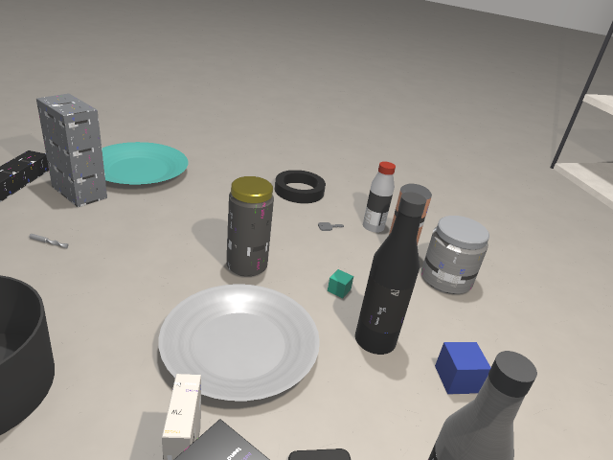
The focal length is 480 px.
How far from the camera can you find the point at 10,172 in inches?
35.24

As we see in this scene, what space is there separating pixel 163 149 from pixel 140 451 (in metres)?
0.733

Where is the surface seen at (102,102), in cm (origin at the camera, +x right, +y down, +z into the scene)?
(-56.9, -35.6, 134.8)

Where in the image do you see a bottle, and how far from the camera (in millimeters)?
(392, 280), 602 millimeters

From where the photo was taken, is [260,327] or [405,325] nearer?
[260,327]

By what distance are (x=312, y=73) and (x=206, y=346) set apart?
4.778ft

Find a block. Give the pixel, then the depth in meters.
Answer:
[340, 284], 0.750 meters

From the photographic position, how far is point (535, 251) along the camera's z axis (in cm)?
95.2

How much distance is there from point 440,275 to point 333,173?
17.06 inches

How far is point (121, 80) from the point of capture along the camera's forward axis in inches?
60.18

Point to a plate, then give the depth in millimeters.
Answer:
[239, 341], 654 millimeters

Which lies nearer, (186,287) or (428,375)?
(428,375)

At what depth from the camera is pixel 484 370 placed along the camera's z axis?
0.608 meters

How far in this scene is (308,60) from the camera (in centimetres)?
203.3

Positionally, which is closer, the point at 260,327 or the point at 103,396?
the point at 103,396

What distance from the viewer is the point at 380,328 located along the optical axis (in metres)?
0.644

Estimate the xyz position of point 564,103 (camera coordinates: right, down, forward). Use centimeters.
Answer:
(103.4, -50.4, 194.2)

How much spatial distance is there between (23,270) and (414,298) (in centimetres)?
60.3

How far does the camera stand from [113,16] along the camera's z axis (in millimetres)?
2299

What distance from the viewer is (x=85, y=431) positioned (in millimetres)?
523
